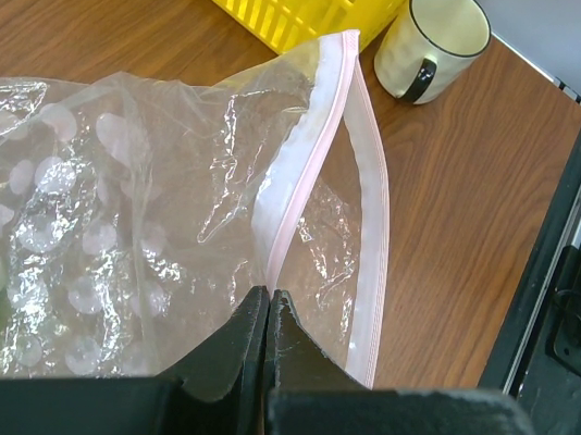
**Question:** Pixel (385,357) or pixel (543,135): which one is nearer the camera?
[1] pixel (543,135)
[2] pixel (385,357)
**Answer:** [2] pixel (385,357)

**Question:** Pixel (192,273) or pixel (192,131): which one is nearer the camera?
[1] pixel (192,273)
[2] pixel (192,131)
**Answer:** [1] pixel (192,273)

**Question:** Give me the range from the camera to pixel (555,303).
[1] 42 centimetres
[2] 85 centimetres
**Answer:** [1] 42 centimetres

